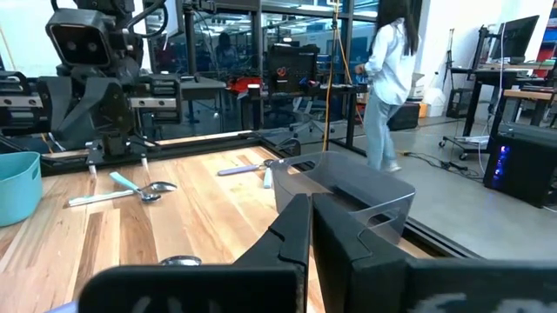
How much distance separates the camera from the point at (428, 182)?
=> The point at (428, 182) appears at a camera distance of 265 cm.
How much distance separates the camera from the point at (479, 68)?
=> The point at (479, 68) appears at a camera distance of 302 cm.
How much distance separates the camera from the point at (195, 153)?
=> The point at (195, 153) appears at a camera distance of 75 cm.
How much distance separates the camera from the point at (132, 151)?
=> The point at (132, 151) appears at a camera distance of 70 cm.
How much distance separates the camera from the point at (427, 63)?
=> The point at (427, 63) appears at a camera distance of 505 cm.
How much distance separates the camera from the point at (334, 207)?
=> The point at (334, 207) appears at a camera distance of 9 cm.
